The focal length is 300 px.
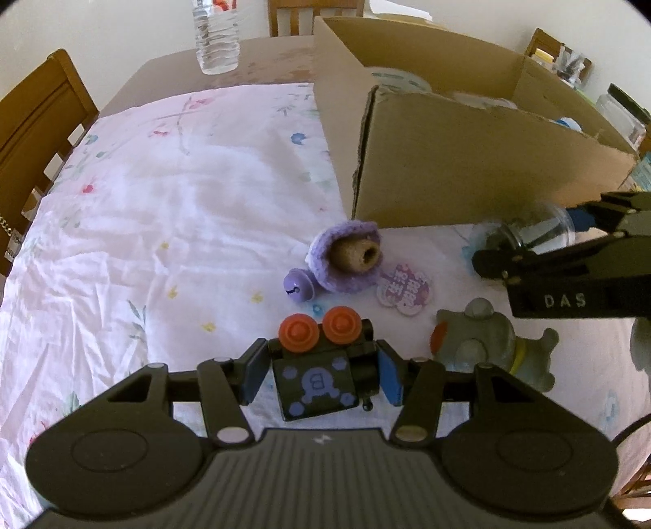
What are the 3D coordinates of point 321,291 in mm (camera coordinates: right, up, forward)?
(0, -11, 183)

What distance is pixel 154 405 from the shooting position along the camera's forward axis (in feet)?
0.212

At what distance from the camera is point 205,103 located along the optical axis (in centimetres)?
29.7

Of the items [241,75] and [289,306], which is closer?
[289,306]

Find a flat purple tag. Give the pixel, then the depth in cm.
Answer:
(403, 288), 18.6 cm

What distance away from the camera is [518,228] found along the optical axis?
0.178 meters

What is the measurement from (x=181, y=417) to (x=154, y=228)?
138 millimetres

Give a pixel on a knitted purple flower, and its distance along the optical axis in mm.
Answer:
(346, 256), 161 mm

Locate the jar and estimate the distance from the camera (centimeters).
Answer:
(529, 234), 17.0 centimeters

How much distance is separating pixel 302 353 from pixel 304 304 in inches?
1.86

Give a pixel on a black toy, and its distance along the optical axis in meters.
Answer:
[322, 366], 0.129 meters

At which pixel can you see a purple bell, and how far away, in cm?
(298, 286), 16.7 cm

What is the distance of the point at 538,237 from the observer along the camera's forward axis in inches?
6.64

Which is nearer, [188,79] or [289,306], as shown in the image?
[289,306]

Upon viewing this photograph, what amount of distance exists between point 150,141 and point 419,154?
0.871ft

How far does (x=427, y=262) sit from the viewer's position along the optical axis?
0.198 meters

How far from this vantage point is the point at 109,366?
147mm

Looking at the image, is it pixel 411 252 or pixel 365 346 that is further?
pixel 411 252

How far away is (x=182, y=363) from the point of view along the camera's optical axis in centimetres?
15.3

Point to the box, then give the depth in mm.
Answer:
[468, 171], 165 mm

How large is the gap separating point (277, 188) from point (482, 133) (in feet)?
0.500

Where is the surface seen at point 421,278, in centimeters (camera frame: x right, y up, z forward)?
(6.5, -0.3, 19.1)

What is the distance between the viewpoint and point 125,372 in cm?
14.6
